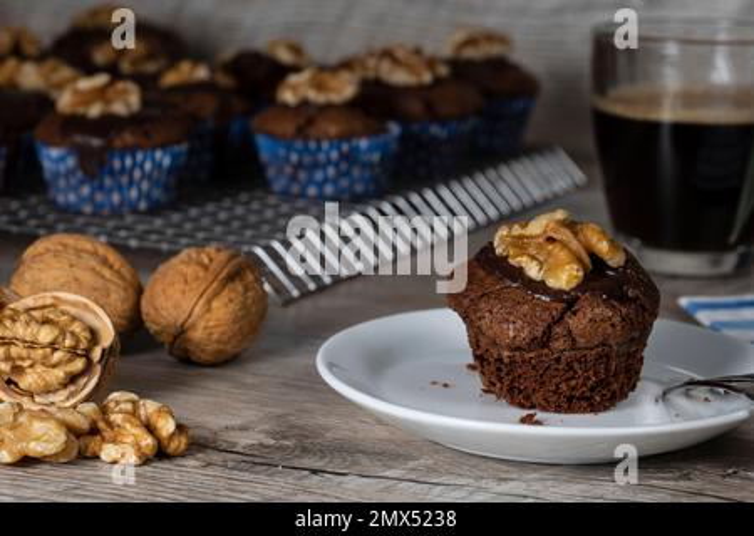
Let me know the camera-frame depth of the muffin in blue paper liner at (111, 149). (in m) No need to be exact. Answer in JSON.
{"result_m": 0.93}
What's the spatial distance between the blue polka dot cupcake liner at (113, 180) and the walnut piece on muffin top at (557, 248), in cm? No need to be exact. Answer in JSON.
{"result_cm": 30}
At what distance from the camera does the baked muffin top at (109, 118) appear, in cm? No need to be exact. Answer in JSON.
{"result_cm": 93}
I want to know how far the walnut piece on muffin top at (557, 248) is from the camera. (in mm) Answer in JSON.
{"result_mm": 690}
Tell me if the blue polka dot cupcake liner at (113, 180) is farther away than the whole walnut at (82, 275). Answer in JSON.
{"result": true}
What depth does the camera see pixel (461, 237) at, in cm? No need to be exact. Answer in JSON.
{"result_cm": 92}
